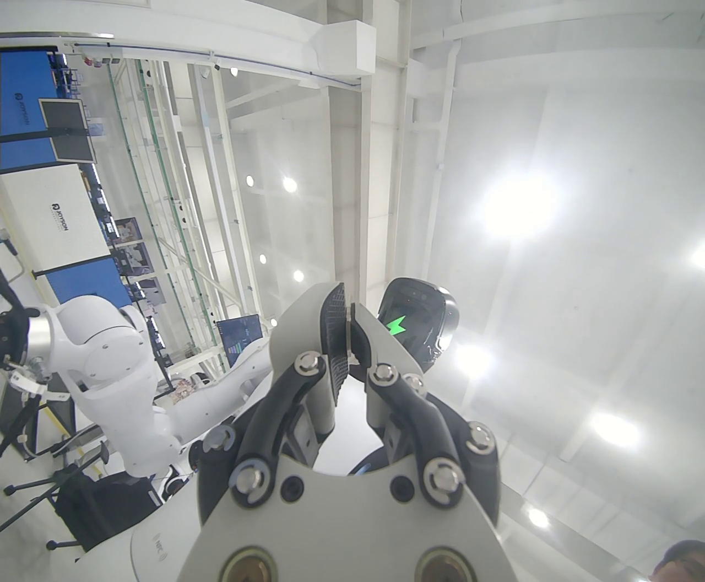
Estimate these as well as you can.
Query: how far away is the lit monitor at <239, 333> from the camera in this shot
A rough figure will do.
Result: 5.2 m
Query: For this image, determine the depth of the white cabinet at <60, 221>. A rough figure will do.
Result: 2.9 m
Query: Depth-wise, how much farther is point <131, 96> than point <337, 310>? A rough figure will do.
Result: 4.4 m
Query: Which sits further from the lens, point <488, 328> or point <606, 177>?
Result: Point <488, 328>
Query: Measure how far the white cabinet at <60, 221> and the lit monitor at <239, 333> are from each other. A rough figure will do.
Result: 3.1 m
